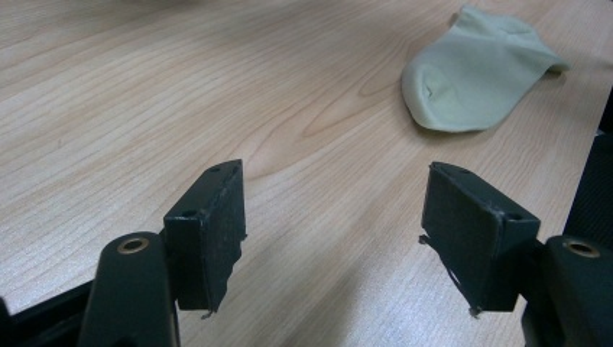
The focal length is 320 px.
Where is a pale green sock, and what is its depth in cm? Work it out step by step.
Pixel: (482, 68)
Endpoints: (439, 37), (510, 112)
Size in pixels = √((510 - 439)² + (112 - 37)²) = 103 px
Actual size ≈ 7.7 cm
Distance = focal length × actual size / size in pixels = 320 × 7.7 / 103 = 23.9 cm
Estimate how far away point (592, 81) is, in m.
0.254
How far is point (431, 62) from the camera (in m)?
0.194
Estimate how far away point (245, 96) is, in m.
0.165
